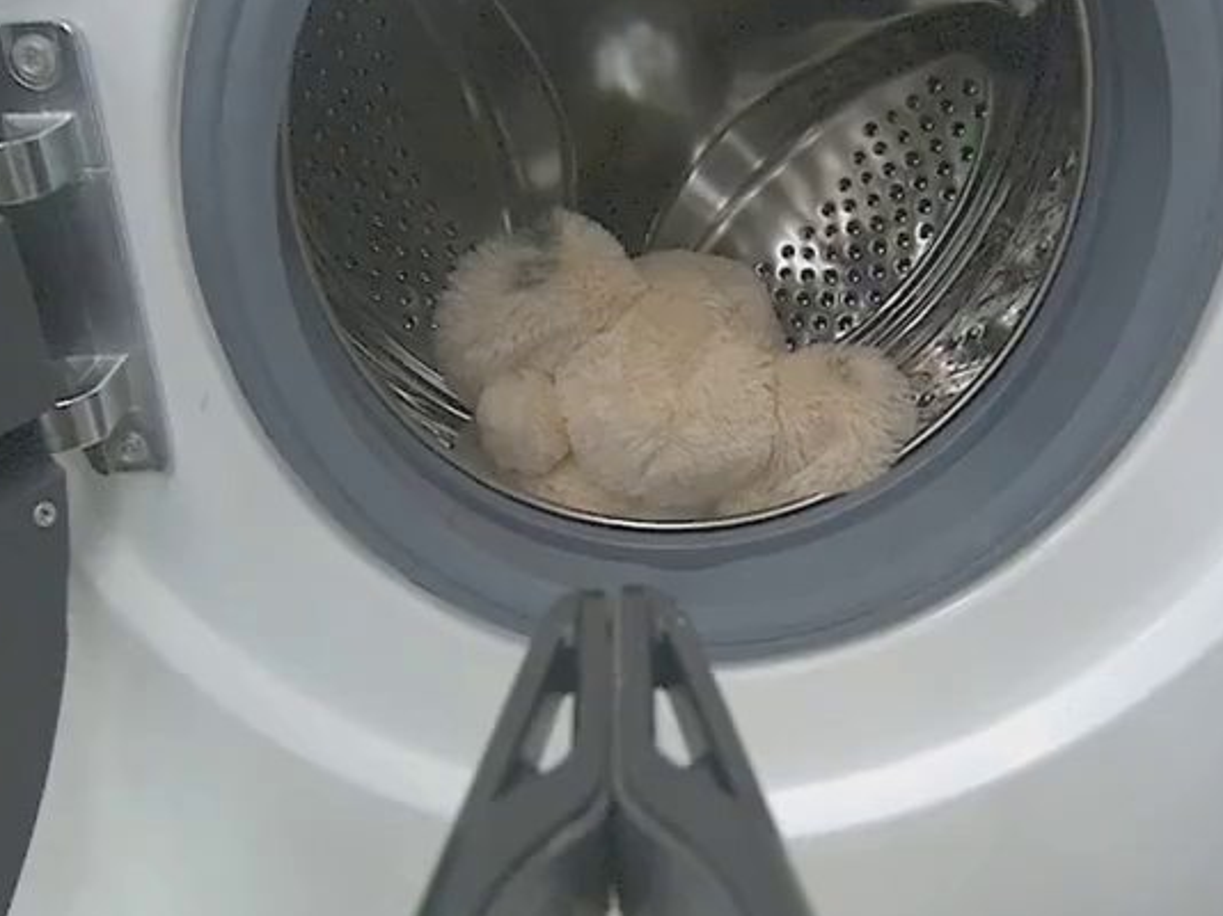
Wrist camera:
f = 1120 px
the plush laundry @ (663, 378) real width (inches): 4.9
